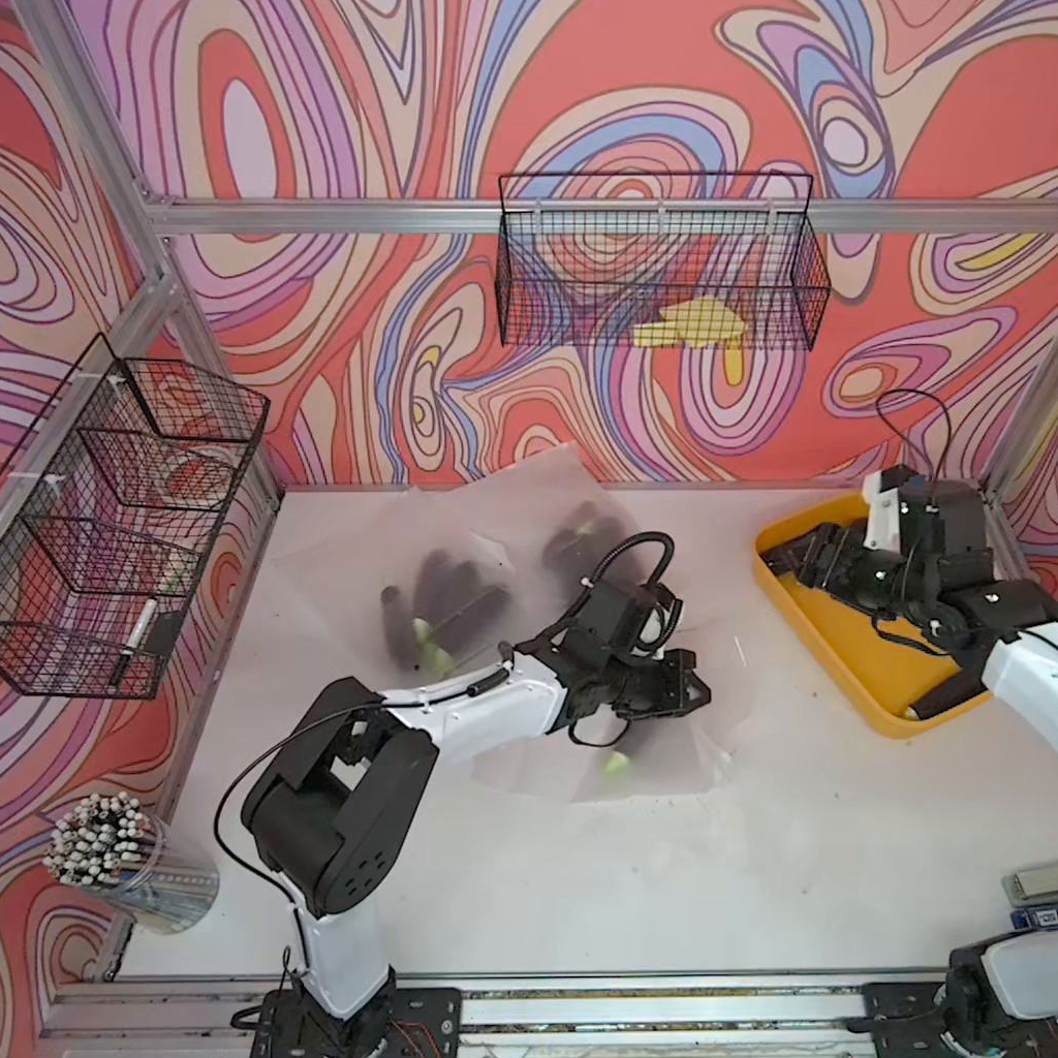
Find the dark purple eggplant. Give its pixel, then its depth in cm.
(397, 633), 101.9 cm
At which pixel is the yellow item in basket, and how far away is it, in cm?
(695, 322), 92.7 cm
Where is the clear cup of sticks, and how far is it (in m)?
(113, 846), 0.693 m
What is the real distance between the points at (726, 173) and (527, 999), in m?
0.949
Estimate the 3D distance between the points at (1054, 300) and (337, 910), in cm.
110.5
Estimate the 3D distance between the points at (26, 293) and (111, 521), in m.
0.234
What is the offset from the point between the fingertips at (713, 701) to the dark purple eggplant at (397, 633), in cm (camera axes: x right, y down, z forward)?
-40.4, -6.3, 14.7
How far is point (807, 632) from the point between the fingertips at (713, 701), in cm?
17.9
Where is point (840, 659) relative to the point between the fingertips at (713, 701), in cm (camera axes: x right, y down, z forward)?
16.7, -3.9, 6.5
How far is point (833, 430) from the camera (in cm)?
118.0
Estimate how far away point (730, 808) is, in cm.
89.5
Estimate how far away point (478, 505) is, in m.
1.203
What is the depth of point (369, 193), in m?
0.909
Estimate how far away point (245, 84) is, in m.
0.822
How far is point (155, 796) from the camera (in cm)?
95.2
